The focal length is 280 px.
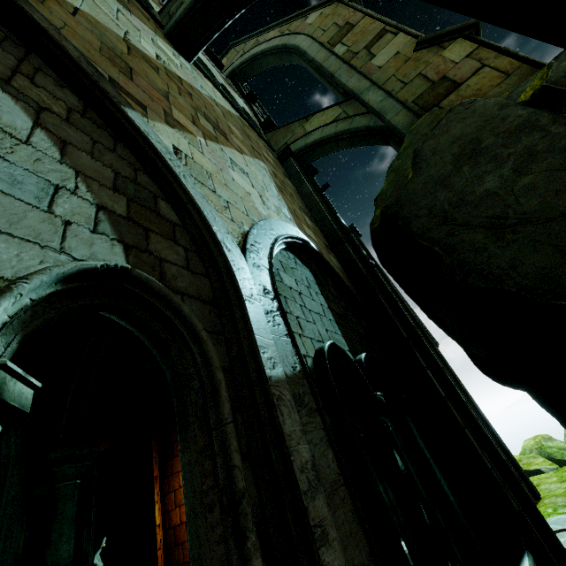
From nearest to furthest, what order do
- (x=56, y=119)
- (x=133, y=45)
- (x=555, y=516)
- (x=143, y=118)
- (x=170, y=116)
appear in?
(x=56, y=119)
(x=143, y=118)
(x=170, y=116)
(x=133, y=45)
(x=555, y=516)

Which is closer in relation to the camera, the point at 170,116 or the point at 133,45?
the point at 170,116

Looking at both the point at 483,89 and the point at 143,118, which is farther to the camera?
the point at 483,89

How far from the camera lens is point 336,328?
12.3ft

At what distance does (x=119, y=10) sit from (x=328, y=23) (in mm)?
9118

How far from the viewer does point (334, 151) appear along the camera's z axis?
8.90m

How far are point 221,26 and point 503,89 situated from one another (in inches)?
240

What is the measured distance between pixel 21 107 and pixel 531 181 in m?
4.72

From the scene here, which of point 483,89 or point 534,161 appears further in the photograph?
point 483,89

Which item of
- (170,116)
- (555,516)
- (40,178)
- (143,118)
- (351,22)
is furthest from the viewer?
(351,22)

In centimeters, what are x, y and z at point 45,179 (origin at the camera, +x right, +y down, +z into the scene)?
(-120, -53, 143)

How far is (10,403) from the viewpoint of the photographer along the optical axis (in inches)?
29.7

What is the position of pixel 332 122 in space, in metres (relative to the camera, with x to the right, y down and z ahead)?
(1.52, -4.90, 8.63)

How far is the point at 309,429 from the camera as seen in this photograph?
5.70 feet

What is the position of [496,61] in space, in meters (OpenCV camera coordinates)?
(4.64, -4.82, 6.15)

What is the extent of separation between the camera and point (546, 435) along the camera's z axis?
40.7 feet

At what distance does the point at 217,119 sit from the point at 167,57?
53.9 inches

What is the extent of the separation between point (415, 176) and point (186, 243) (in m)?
4.04

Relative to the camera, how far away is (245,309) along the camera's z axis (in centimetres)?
191

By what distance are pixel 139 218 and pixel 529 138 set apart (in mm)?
4672

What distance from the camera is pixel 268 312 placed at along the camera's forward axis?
7.28ft

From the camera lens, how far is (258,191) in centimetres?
462

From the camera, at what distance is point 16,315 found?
934mm
